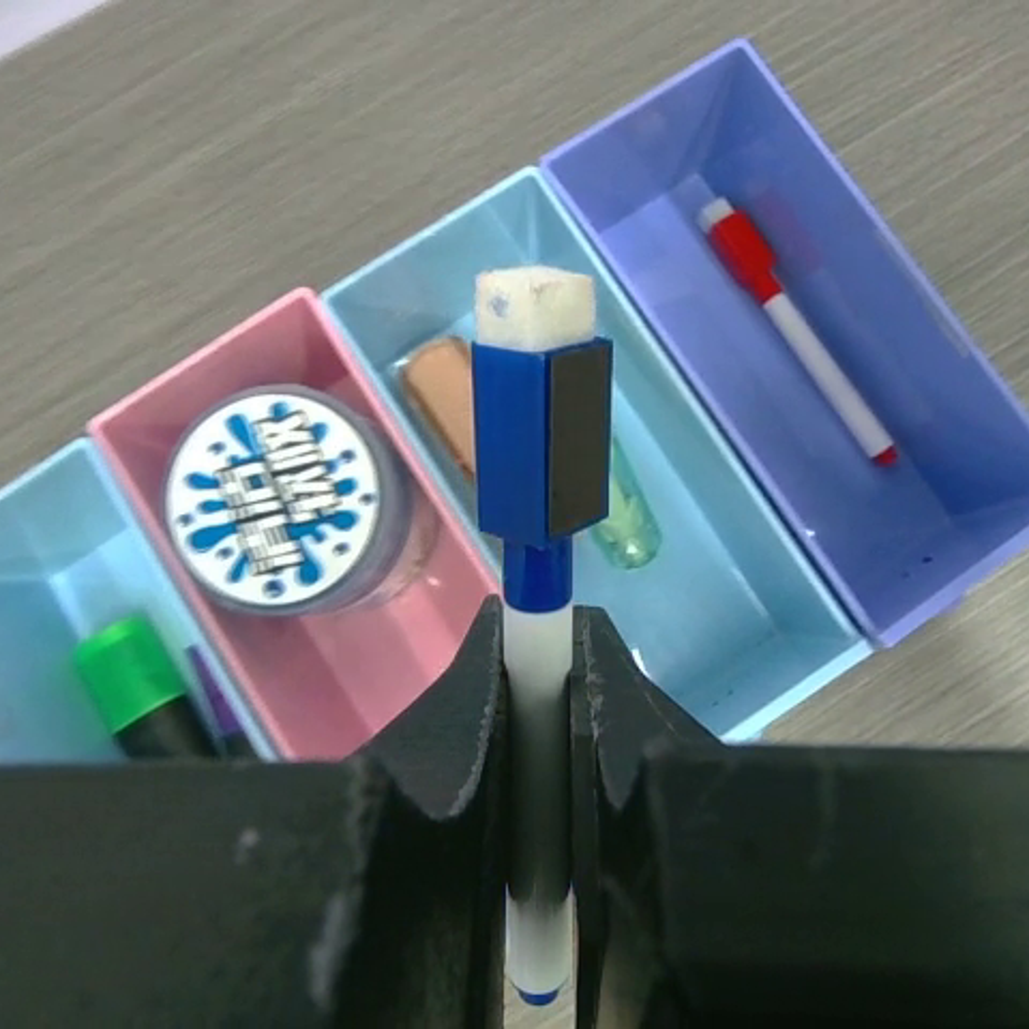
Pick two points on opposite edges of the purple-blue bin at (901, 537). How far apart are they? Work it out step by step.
Physical size ~ 16.7 cm
Opposite edges: (646, 95), (988, 573)
Size in the image = sqrt((988 - 646)**2 + (573 - 95)**2) = 588 px
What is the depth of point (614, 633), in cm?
13.2
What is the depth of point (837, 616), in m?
0.227
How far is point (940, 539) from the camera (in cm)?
27.6
